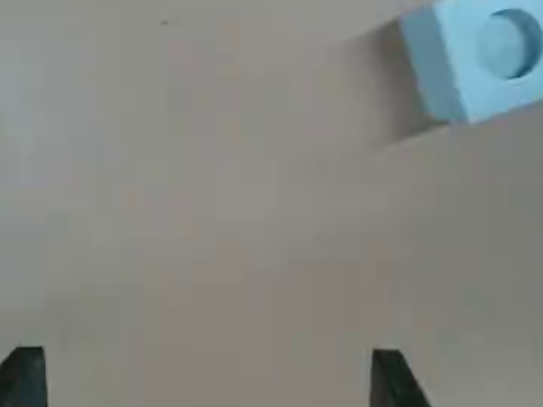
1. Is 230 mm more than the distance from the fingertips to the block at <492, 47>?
no
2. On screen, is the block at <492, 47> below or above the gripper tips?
above
